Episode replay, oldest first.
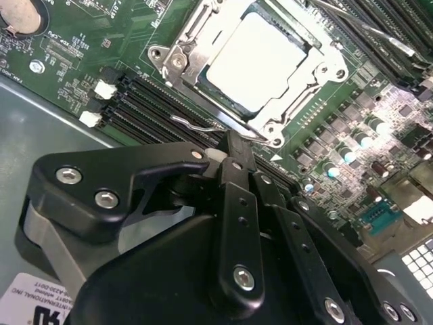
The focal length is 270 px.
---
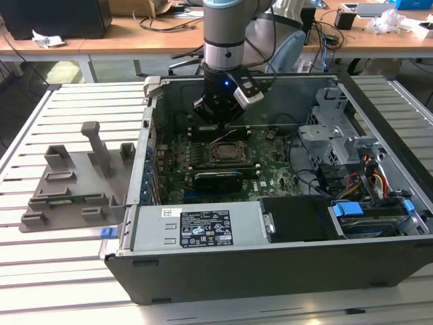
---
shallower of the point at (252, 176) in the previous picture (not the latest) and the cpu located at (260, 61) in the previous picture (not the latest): The point at (252, 176) in the previous picture (not the latest)
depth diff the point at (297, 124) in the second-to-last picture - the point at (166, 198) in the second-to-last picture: 0.066 metres
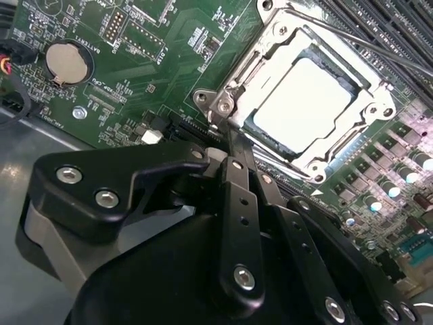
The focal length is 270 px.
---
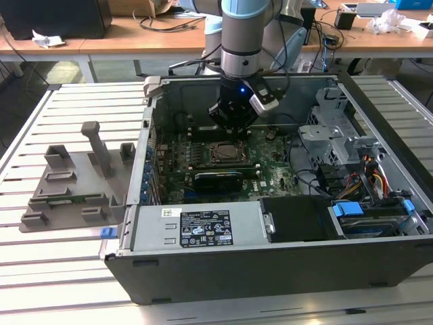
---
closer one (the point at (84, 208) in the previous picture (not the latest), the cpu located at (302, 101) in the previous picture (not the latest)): The point at (84, 208) in the previous picture (not the latest)
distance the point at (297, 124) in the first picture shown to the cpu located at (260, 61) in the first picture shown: 0.052 metres
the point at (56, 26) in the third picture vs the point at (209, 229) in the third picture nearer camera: The point at (209, 229) in the third picture
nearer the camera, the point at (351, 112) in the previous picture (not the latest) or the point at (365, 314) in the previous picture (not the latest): The point at (365, 314) in the previous picture (not the latest)
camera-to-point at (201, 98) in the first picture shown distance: 0.166 metres
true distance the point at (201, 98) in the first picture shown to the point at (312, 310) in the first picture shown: 0.130 metres
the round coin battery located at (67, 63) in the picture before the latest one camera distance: 0.134 metres
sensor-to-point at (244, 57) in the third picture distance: 0.137 metres
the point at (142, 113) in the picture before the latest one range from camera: 0.155 metres
